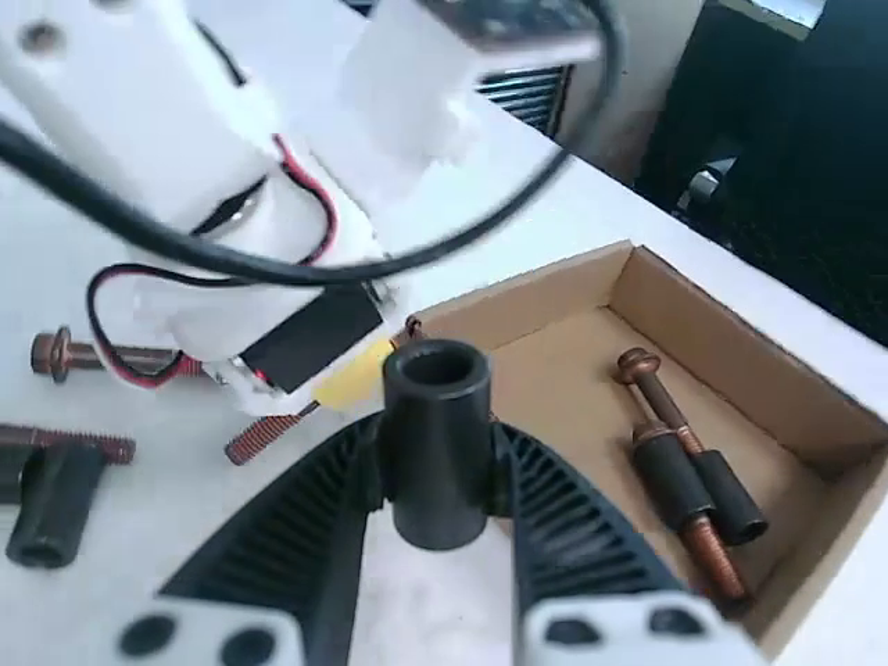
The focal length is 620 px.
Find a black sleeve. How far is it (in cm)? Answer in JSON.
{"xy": [440, 403], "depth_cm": 10.9}
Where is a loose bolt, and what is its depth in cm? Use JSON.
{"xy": [83, 355], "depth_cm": 22.3}
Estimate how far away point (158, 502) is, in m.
0.20
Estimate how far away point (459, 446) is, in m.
0.12
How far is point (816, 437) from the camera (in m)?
0.28
